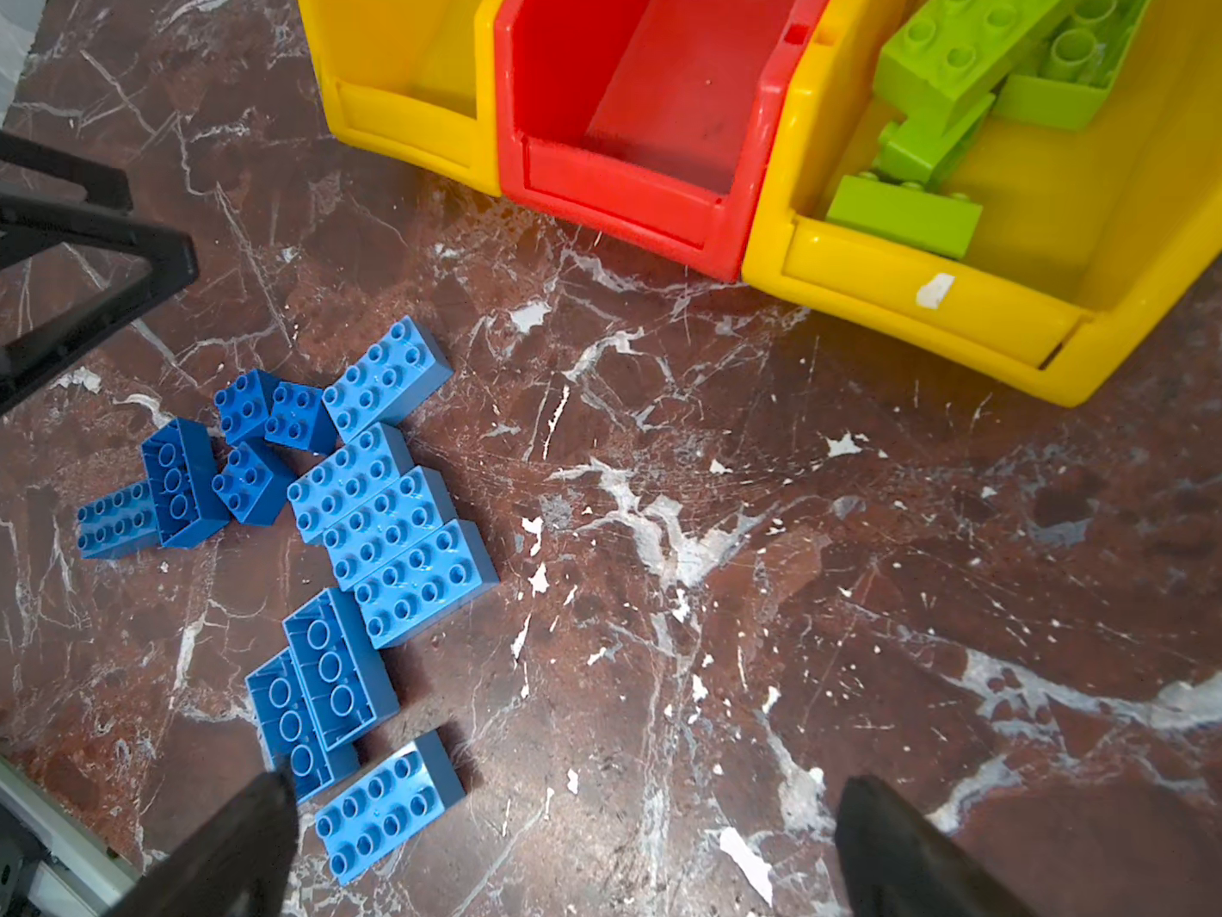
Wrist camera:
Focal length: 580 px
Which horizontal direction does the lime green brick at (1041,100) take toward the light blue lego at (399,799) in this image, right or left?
left

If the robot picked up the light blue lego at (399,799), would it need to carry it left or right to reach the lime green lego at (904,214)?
right

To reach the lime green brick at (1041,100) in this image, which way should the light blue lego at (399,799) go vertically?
up

